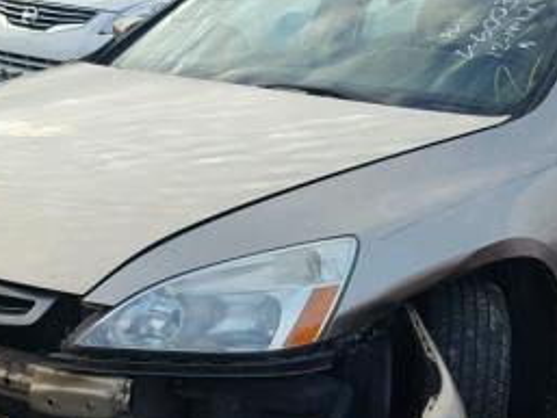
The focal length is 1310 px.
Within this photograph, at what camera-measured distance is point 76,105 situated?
11.7 ft

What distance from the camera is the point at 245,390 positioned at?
2.63 m

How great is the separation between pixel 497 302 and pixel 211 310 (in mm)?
829

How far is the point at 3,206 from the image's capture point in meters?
2.85

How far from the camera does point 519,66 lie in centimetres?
354

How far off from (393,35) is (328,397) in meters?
1.45

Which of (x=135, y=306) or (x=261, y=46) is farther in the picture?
(x=261, y=46)

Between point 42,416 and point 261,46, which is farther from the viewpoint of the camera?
point 261,46

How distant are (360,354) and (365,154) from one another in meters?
0.54

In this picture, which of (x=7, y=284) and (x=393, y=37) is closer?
(x=7, y=284)

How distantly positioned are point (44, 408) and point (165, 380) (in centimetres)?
26

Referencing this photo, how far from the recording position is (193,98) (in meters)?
3.59

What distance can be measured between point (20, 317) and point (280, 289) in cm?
54

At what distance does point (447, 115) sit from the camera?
11.0 ft

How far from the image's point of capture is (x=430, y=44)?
370 cm

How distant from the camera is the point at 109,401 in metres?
2.53

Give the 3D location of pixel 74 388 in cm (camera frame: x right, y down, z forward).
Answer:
(-40, 36, 257)

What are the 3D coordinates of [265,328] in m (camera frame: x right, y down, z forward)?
(-0.03, 0.24, 2.57)

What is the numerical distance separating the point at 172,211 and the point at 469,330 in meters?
0.76

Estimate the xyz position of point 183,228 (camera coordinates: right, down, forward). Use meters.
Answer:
(-0.19, 0.04, 2.68)

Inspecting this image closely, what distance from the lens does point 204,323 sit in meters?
2.56
